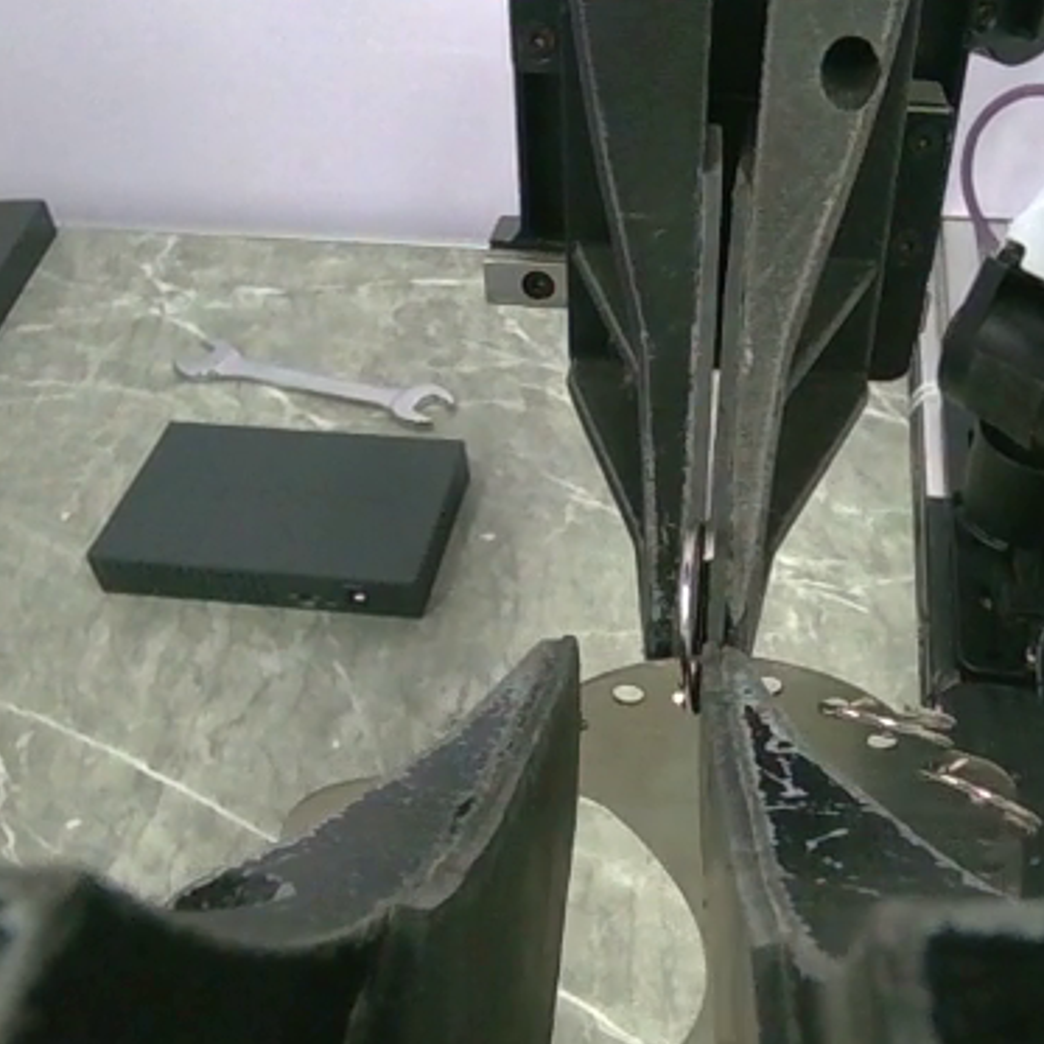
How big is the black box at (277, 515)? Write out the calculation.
True span ≈ 16.5 cm
Edges: (117, 502), (452, 530)
Apparent span = √((452 - 117)² + (530 - 502)²) = 336 px
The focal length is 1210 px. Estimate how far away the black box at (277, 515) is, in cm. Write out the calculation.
Depth = focal length × true span / apparent span = 1210 × 16.5 / 336 = 59.4 cm
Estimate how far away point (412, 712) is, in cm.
53.0
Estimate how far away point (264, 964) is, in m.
0.042
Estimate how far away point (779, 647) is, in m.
0.556
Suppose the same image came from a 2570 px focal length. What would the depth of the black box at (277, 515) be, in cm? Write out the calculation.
Depth = focal length × true span / apparent span = 2570 × 16.5 / 336 = 126.2 cm
